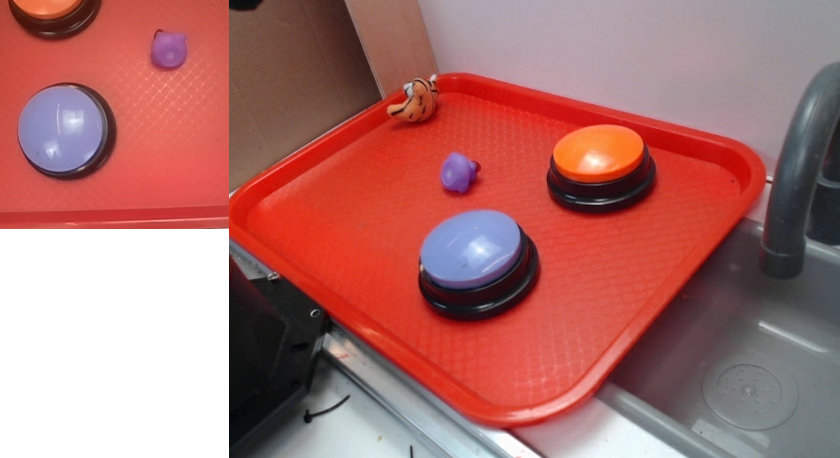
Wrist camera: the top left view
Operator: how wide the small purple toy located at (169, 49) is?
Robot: 0.031 m
